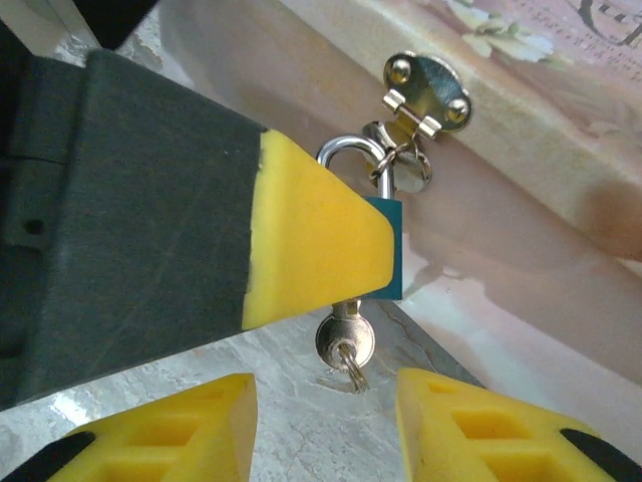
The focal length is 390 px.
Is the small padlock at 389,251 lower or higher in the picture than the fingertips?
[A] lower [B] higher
B
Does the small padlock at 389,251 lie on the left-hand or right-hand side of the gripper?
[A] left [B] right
B
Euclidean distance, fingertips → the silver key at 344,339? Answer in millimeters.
12 mm
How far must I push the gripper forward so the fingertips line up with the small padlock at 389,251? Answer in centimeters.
1.3 cm
